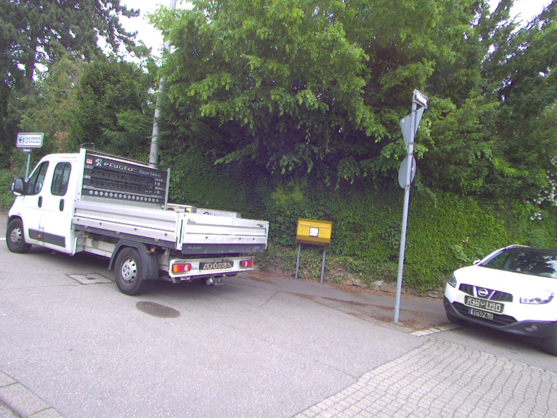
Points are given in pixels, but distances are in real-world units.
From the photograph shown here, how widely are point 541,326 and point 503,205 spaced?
5.01 m

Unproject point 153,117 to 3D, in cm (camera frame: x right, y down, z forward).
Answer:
(-376, -264, 1071)

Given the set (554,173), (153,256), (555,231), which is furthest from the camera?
(555,231)

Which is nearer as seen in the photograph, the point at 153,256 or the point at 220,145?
the point at 153,256

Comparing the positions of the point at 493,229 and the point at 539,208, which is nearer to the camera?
the point at 493,229

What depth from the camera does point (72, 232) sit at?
6466mm

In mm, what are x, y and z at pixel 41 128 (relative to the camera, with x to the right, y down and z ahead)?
(-8975, -2938, 13480)

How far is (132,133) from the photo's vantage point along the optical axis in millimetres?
9820

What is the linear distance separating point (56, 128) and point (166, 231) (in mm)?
11543

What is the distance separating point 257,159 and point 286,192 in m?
1.08

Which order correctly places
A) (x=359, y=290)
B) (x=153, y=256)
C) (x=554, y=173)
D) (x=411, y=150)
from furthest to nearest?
(x=554, y=173), (x=359, y=290), (x=411, y=150), (x=153, y=256)

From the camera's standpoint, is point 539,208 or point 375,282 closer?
point 375,282

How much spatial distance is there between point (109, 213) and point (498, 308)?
20.5ft

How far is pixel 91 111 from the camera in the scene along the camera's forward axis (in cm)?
1044

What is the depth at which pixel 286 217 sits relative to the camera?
30.0 ft

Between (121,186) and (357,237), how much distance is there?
5.55 metres

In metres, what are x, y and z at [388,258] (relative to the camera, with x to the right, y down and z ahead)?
(2.82, 1.21, 9.00)

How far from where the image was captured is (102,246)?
21.0ft

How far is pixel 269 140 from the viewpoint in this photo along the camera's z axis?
8.08 m

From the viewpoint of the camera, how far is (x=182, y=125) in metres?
9.48

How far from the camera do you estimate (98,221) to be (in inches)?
232

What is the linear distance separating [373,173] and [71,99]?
433 inches

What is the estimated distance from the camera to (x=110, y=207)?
270 inches
